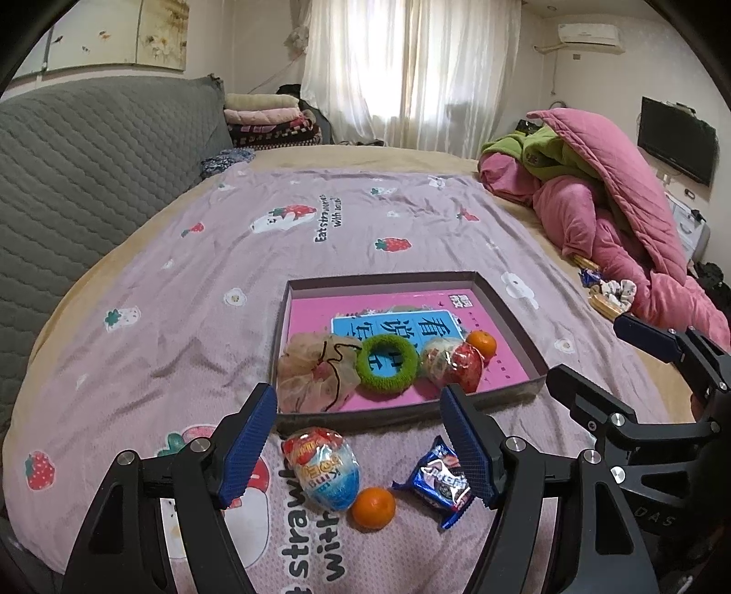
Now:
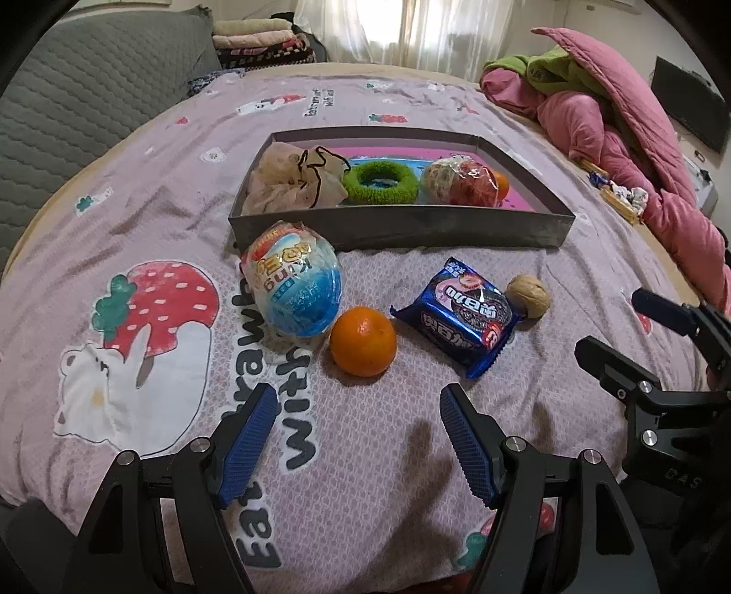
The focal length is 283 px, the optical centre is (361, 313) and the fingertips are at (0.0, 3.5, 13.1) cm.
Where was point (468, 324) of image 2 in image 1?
[444, 496]
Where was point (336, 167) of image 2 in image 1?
[351, 356]
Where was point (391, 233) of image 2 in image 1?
[395, 419]
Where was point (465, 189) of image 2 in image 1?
[455, 377]
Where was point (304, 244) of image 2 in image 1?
[333, 457]
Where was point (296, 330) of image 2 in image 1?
[331, 508]
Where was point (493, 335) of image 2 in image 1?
[461, 502]
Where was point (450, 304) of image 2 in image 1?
[433, 482]
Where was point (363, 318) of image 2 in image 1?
[374, 497]
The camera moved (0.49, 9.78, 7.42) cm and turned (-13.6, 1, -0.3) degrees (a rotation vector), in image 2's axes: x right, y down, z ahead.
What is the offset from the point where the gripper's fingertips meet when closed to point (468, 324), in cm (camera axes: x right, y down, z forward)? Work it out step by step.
Same point in image 1: (444, 496)
Lens distortion: too large to triangulate
Estimated depth ≈ 14.9 cm
Right of the camera ≈ 6.0 cm
Down from the camera ≈ 0.6 cm
From the fingertips = (right, down, depth) − fingertips = (6.0, 0.6, 14.9) − (0.0, 3.5, 13.1) = (6.0, -2.9, 1.8) cm
Between the fingers? no
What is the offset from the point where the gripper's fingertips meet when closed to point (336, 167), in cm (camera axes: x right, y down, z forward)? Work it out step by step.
Same point in image 1: (351, 356)
Lens distortion: too large to triangulate
Estimated depth ≈ 21.4 cm
Right of the camera ≈ -2.0 cm
Down from the camera ≈ -12.2 cm
From the fingertips = (right, down, depth) − fingertips = (-2.0, -12.2, 21.4) − (0.0, 3.5, 13.1) = (-2.0, -15.7, 8.3) cm
Between the fingers? no
